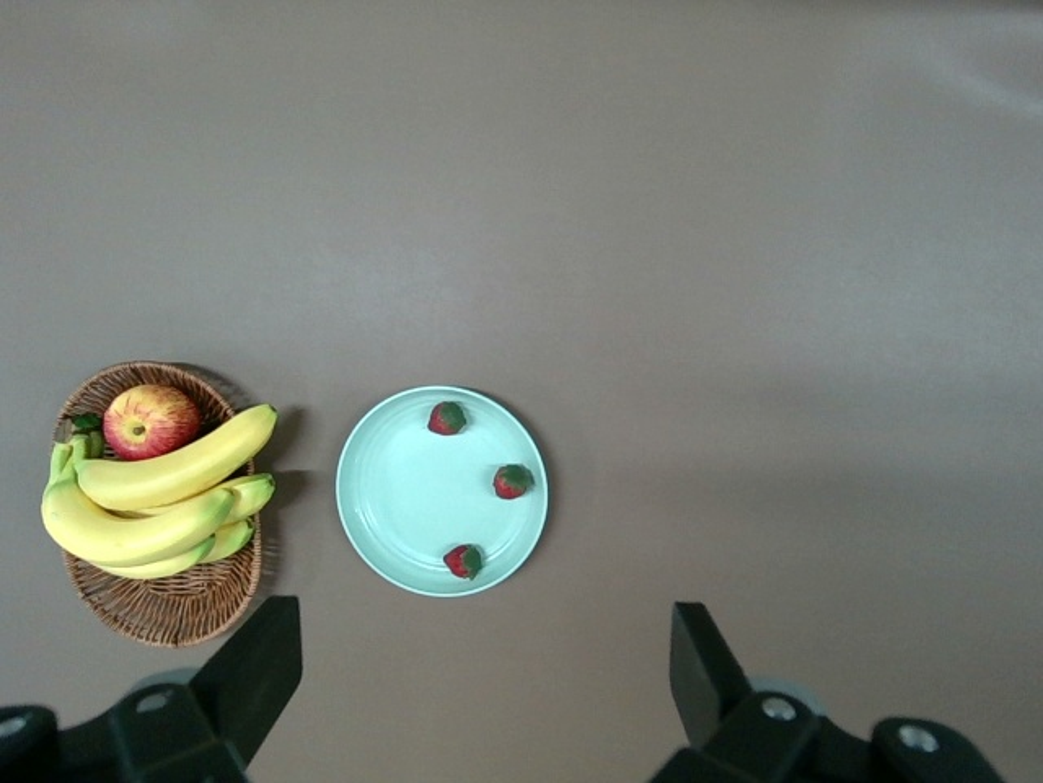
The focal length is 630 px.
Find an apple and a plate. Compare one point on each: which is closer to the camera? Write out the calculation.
Apple: at (150, 420), depth ~ 55.2 cm
Plate: at (414, 488), depth ~ 60.8 cm
Depths: 55.2 < 60.8
Closer to the camera: apple
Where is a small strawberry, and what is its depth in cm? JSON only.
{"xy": [462, 558], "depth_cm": 58.4}
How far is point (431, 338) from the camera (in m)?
0.60
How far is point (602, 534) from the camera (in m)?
0.60
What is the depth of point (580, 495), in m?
0.60
